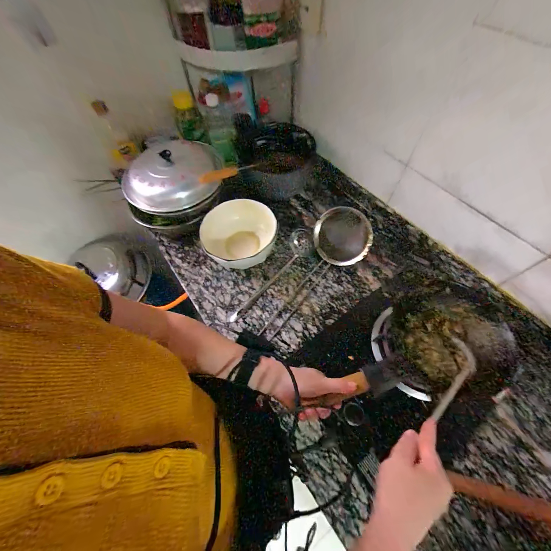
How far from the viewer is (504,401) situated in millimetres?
510

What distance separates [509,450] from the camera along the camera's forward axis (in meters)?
0.47

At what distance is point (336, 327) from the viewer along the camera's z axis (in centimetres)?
60.8

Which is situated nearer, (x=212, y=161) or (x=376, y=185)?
(x=212, y=161)

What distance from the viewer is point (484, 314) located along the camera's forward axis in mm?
556

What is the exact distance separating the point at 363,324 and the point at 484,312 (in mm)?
264

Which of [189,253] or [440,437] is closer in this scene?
[440,437]

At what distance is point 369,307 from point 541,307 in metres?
0.35

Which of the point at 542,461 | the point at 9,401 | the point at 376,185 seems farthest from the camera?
the point at 376,185

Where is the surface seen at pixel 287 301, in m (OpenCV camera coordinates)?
(0.031, 0.066, 0.638)

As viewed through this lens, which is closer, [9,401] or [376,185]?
[9,401]

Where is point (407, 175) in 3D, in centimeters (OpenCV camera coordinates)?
(34.9, -26.4, 65.6)

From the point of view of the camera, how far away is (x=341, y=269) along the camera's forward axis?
672mm

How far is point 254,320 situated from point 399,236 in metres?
0.45

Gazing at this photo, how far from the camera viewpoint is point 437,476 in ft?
0.92

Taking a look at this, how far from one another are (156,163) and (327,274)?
53.9cm

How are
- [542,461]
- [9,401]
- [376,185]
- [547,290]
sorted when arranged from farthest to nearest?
[376,185] > [547,290] > [542,461] > [9,401]

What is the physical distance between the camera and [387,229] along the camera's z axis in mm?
684

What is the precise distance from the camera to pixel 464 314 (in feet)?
1.81

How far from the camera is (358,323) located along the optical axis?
1.990 feet

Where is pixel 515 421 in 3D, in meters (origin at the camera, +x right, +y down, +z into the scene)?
(0.483, 0.293, 0.498)

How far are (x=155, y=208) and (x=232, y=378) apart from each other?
1.579 ft

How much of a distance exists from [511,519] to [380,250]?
0.56 meters
